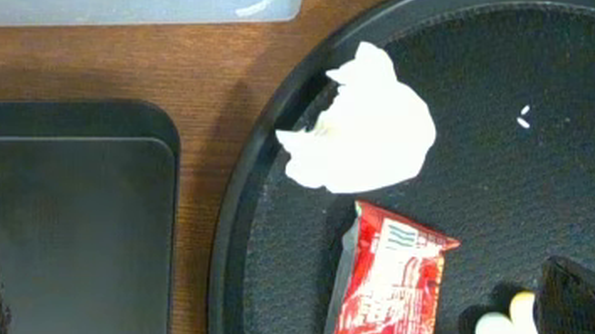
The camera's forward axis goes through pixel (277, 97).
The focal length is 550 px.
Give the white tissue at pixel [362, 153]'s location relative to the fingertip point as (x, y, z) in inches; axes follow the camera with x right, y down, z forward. (1.7, -0.3, 6.5)
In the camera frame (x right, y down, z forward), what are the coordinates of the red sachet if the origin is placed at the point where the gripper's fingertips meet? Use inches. (2.1, 2.5, 6.6)
